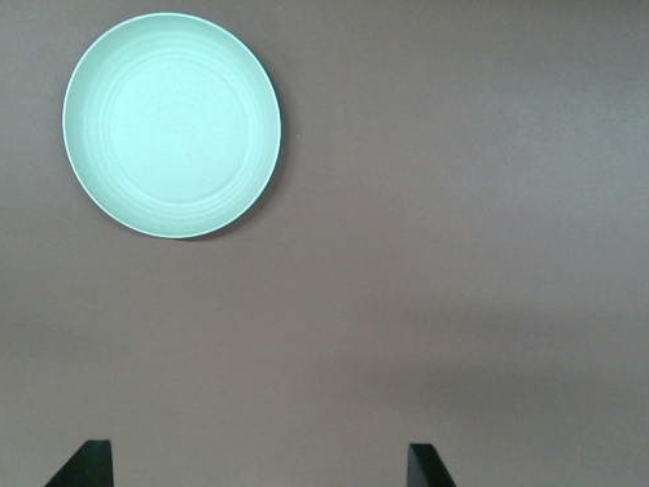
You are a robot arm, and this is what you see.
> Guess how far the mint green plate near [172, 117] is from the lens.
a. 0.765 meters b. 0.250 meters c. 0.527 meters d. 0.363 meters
c.
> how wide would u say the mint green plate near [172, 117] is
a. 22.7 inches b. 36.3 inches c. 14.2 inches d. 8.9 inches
d.
